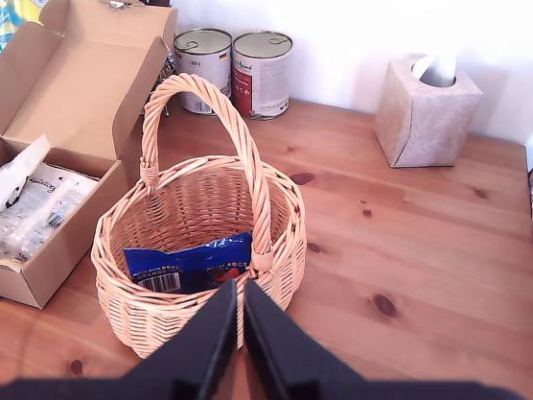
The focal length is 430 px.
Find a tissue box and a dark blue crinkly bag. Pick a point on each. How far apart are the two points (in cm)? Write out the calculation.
Tissue box: at (423, 121), depth ≈ 60.7 cm
Dark blue crinkly bag: at (197, 270), depth ≈ 37.0 cm
Offset across the image ≈ 34.0 cm
Depth offset = 60.7 - 37.0 = 23.7 cm
Straight-line distance = √(offset across the image² + depth offset²) = √(34.0² + 23.7²) = 41.4 cm
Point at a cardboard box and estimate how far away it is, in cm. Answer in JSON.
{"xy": [71, 79], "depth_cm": 66.6}
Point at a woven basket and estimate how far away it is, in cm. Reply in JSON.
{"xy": [212, 198], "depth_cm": 51.8}
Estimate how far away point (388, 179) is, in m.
0.645
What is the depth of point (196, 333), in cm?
9.5
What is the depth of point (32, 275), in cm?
46.0
